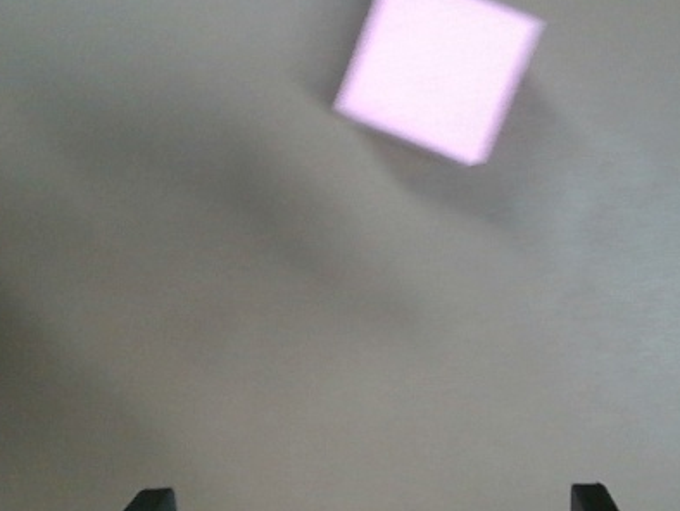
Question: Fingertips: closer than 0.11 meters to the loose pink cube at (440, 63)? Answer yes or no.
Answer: no

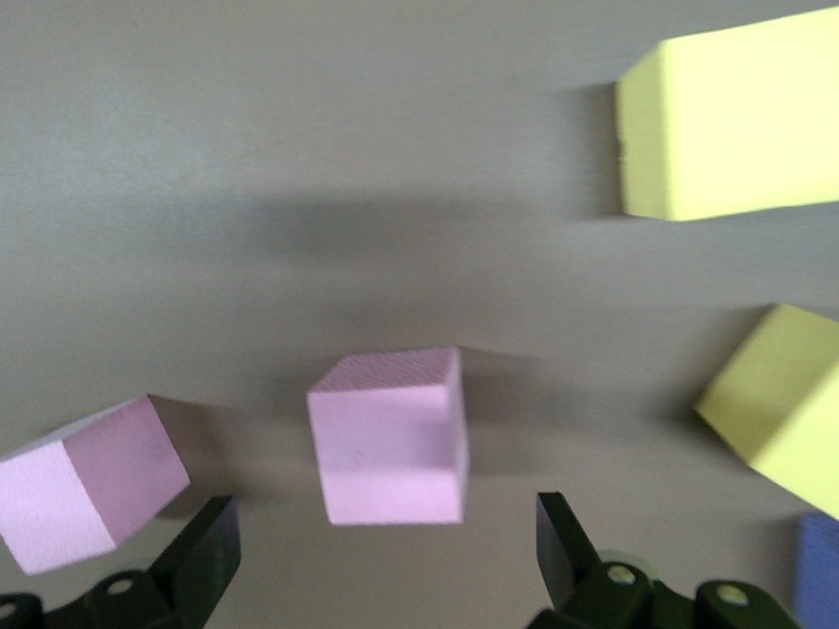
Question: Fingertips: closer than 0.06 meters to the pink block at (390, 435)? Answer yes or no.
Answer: yes

